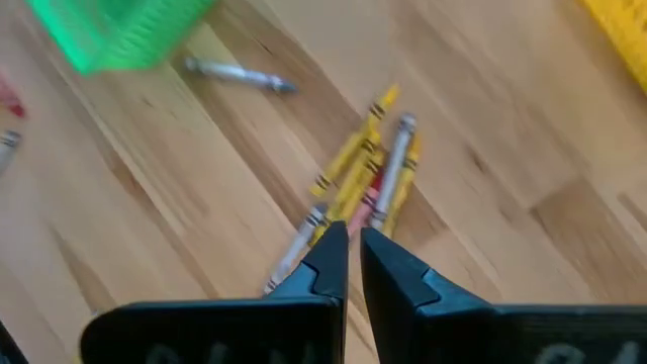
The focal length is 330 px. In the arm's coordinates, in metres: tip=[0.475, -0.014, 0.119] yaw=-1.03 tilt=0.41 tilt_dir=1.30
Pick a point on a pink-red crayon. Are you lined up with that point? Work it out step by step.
Pink-red crayon: at (367, 205)
Where the gripper would land: (394, 198)
Gap right in the picture ≈ -0.018 m
Gap up in the picture ≈ -0.005 m
Picture right, in the arm's axes = (cos(yaw), sin(yaw)) = (cos(-1.03), sin(-1.03)) = (0.515, -0.857)
Picture up, in the arm's axes = (-sin(yaw), cos(yaw)) = (0.857, 0.515)
Move = gap right · picture right + gap up · picture up = -0.018 · (0.515, -0.857) + (-0.005) · (0.857, 0.515) = (-0.014, 0.013) m
Target = tip + move = (0.475, -0.014) + (-0.014, 0.013) = (0.461, -0.001) m
Length of the move = √((-0.014)² + 0.013²) = 0.019 m
Lined up (within 0.02 m)? 0.019 < 0.02, so yes
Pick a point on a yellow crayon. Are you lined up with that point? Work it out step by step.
Yellow crayon: at (380, 106)
Where the gripper would land: (394, 198)
Gap right in the picture ≈ -0.010 m
Gap up in the picture ≈ 0.062 m
Picture right, in the arm's axes = (cos(yaw), sin(yaw)) = (cos(-1.03), sin(-1.03)) = (0.515, -0.857)
Picture up, in the arm's axes = (-sin(yaw), cos(yaw)) = (0.857, 0.515)
Move = gap right · picture right + gap up · picture up = -0.010 · (0.515, -0.857) + 0.062 · (0.857, 0.515) = (0.048, 0.041) m
Target = tip + move = (0.475, -0.014) + (0.048, 0.041) = (0.523, 0.027) m
Length of the move = √(0.048² + 0.041²) = 0.063 m
Lined up (within 0.02 m)? 0.063 ≥ 0.02, so no
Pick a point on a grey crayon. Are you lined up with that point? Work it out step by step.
Grey crayon: at (229, 72)
Where the gripper would land: (394, 198)
Gap right in the picture ≈ -0.123 m
Gap up in the picture ≈ 0.092 m
Picture right, in the arm's axes = (cos(yaw), sin(yaw)) = (cos(-1.03), sin(-1.03)) = (0.515, -0.857)
Picture up, in the arm's axes = (-sin(yaw), cos(yaw)) = (0.857, 0.515)
Move = gap right · picture right + gap up · picture up = -0.123 · (0.515, -0.857) + 0.092 · (0.857, 0.515) = (0.015, 0.153) m
Target = tip + move = (0.475, -0.014) + (0.015, 0.153) = (0.490, 0.139) m
Length of the move = √(0.015² + 0.153²) = 0.154 m
Lined up (within 0.02 m)? 0.154 ≥ 0.02, so no
